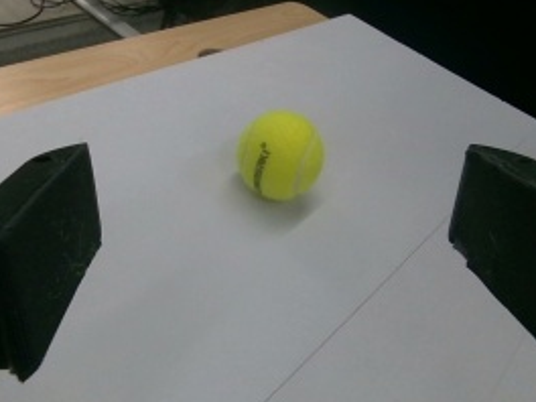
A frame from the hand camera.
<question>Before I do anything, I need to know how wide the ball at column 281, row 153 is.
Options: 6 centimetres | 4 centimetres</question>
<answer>6 centimetres</answer>
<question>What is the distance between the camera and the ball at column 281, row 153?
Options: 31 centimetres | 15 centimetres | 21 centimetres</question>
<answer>31 centimetres</answer>
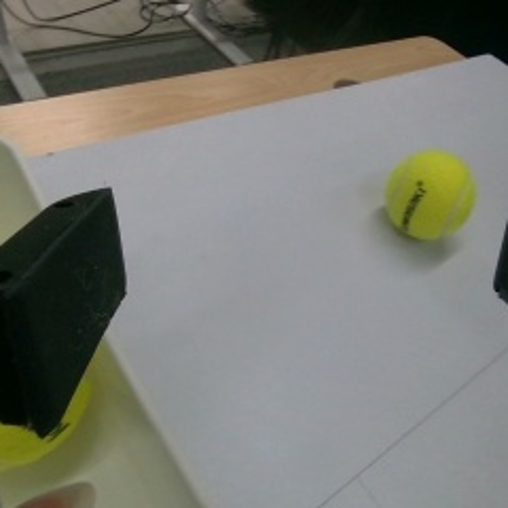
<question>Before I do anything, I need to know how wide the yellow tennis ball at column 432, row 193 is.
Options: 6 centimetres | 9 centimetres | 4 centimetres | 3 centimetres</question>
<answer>6 centimetres</answer>
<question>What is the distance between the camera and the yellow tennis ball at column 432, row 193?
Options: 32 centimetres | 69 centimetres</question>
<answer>32 centimetres</answer>
